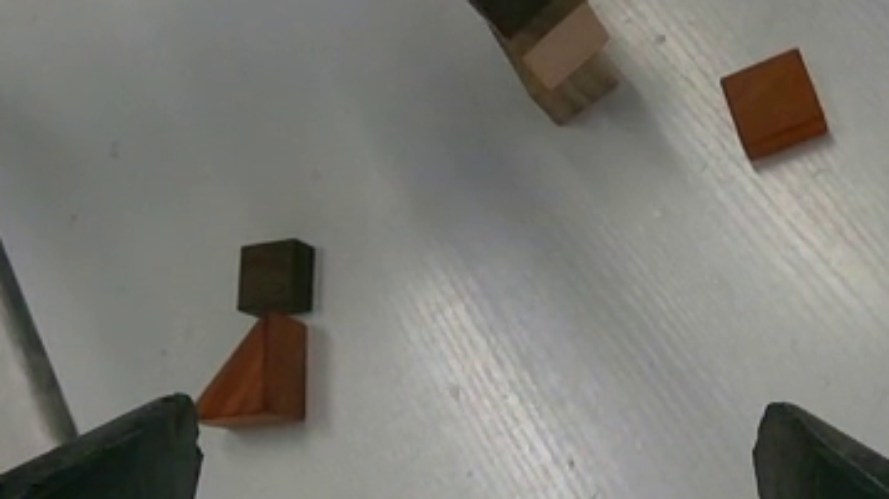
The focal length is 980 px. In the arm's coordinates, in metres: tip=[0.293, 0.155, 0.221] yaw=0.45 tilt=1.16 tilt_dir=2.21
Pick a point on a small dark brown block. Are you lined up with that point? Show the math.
Small dark brown block: at (276, 269)
Spot straight below the gripper: (740, 494)
Gap right in the image: about -0.189 m
Gap up in the image: about 0.097 m
Image right, in the arm's axes = (cos(yaw), sin(yaw)) = (cos(0.45), sin(0.45)) = (0.900, 0.435)
Image up, in the arm's axes = (-sin(yaw), cos(yaw)) = (-0.435, 0.900)
Move = gap right * image right + gap up * image up = -0.189 * (0.900, 0.435) + 0.097 * (-0.435, 0.900) = (-0.212, 0.005) m
Goal = tip + move = (0.293, 0.155) + (-0.212, 0.005) = (0.081, 0.160) m
Distance to move = sqrt((-0.212)^2 + 0.005^2) = 0.212 m
Lined up (within 0.02 m)? 0.212 >= 0.02, so no
